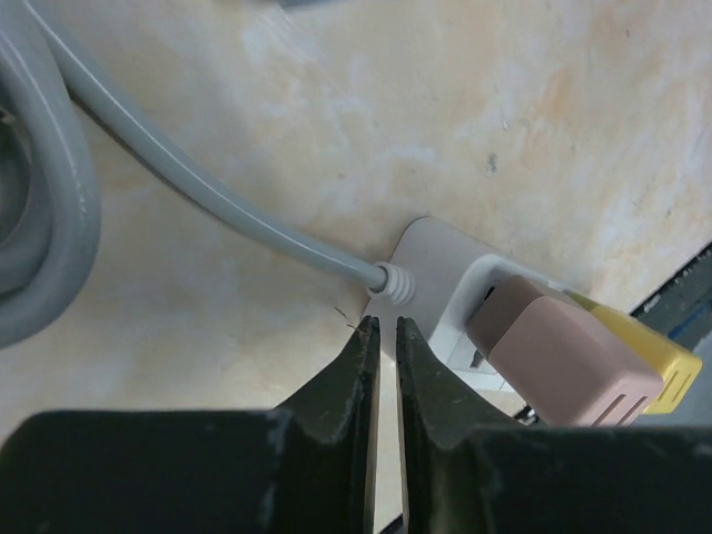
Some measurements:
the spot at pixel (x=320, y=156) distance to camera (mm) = 135
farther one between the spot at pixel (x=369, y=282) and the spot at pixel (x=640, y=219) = spot at pixel (x=640, y=219)
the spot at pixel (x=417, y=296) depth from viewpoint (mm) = 148
